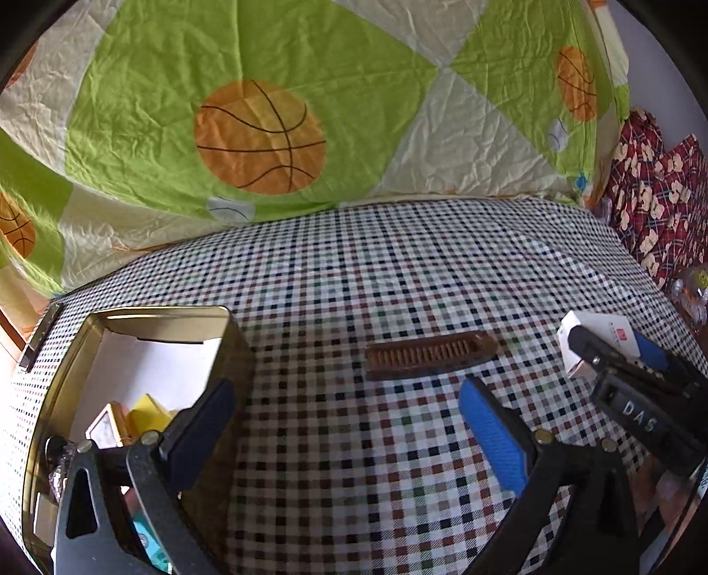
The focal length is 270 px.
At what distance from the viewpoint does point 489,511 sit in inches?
4.23

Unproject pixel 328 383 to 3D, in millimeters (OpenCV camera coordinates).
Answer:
(-13, 58, 188)

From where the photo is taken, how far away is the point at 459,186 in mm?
358

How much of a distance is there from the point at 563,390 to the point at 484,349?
82 mm

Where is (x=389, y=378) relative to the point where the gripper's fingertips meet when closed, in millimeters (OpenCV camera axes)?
(31, 19, 53)

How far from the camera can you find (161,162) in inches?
9.61

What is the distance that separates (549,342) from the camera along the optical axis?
7.39 inches

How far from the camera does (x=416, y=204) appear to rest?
371mm

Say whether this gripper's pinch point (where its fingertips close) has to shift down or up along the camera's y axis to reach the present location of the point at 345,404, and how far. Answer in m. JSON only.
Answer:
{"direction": "down", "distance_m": 0.034}

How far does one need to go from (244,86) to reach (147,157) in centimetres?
14.9

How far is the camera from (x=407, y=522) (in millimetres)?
114

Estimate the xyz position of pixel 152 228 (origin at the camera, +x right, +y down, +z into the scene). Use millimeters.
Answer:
(-293, -113, 323)

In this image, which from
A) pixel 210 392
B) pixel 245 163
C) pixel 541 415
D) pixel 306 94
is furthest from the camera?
pixel 245 163

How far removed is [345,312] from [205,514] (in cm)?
19.1

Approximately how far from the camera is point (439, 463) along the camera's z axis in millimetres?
138

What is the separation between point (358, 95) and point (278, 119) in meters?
0.097

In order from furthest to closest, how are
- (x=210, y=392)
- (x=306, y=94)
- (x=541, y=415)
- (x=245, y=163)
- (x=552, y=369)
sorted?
(x=245, y=163), (x=306, y=94), (x=552, y=369), (x=541, y=415), (x=210, y=392)

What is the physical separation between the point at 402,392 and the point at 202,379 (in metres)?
0.155

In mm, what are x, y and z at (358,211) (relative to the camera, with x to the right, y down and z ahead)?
(18, -130, 368)

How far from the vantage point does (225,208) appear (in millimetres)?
329

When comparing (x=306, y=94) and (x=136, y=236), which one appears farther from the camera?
(x=136, y=236)

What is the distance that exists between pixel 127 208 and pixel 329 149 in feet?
0.994

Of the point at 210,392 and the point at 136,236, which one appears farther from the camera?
the point at 136,236

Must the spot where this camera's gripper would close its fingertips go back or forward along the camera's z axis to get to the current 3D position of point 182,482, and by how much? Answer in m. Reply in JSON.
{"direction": "back", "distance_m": 0.072}

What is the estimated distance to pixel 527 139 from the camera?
0.301 meters

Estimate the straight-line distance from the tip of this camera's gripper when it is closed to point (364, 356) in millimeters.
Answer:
60

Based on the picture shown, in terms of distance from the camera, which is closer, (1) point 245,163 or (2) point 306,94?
(2) point 306,94
